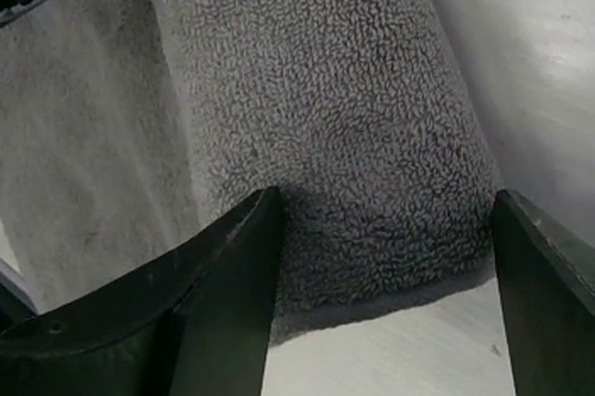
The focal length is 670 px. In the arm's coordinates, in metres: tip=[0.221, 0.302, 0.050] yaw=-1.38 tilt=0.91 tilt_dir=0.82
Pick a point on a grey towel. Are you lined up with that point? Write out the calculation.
Grey towel: at (256, 46)
Where the gripper would land if it went straight down: (387, 205)
Gap right in the image ≈ -0.033 m
Gap up in the image ≈ 0.035 m
Image right, in the arm's axes = (cos(yaw), sin(yaw)) = (cos(-1.38), sin(-1.38)) = (0.190, -0.982)
Image up, in the arm's axes = (-sin(yaw), cos(yaw)) = (0.982, 0.190)
Move = gap right * image right + gap up * image up = -0.033 * (0.190, -0.982) + 0.035 * (0.982, 0.190) = (0.028, 0.039) m
Goal = tip + move = (0.221, 0.302) + (0.028, 0.039) = (0.249, 0.341) m
Distance to move = sqrt(0.028^2 + 0.039^2) = 0.048 m
Lined up (within 0.02 m)? 0.048 >= 0.02, so no
